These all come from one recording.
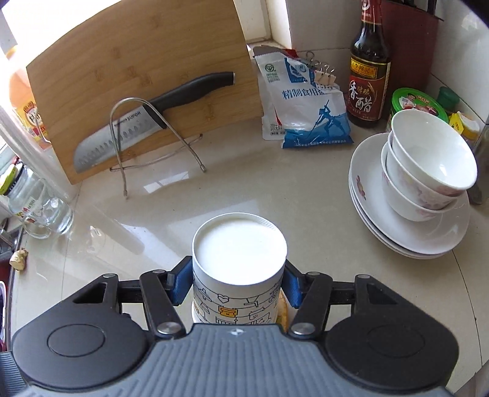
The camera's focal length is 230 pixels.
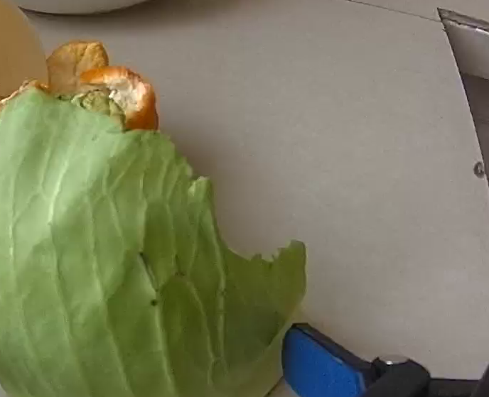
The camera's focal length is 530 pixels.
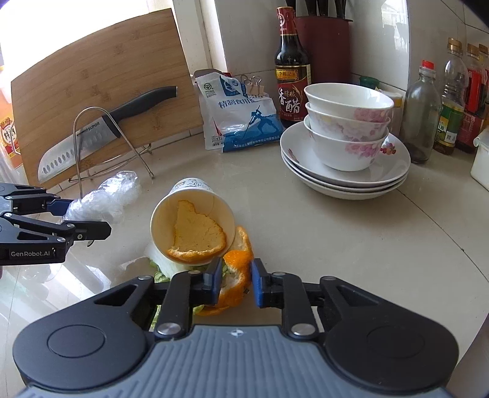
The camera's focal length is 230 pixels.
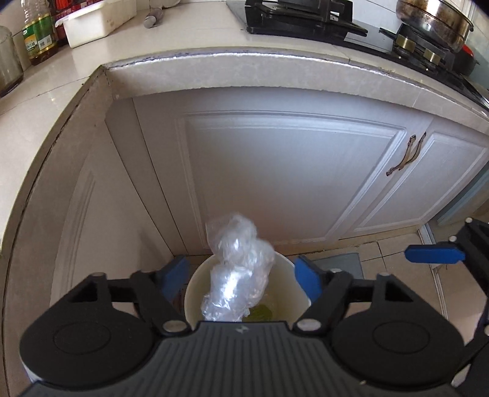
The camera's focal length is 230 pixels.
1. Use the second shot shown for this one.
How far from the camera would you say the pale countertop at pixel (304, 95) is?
Around 29.2 centimeters.
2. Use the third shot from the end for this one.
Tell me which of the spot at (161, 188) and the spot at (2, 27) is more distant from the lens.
My answer is the spot at (2, 27).
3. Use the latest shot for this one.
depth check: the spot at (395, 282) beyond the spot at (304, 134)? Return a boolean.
False
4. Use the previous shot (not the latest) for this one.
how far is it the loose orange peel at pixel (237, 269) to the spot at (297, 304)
~7.3 centimeters
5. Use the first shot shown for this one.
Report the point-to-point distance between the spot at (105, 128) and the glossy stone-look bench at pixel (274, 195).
~26.7 centimeters
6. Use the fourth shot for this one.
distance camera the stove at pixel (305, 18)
I'd say 31.5 centimeters.
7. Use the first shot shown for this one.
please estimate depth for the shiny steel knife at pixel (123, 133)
I'd estimate 29.5 centimeters.
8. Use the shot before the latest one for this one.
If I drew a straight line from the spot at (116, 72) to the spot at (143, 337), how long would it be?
Around 40.3 centimeters.
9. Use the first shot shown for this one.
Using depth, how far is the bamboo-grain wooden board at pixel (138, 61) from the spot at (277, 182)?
I get 26.5 centimeters.
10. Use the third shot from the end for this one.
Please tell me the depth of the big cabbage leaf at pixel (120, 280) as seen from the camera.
That's 10.9 centimeters.
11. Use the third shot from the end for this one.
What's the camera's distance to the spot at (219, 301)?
About 12.5 centimeters from the camera.
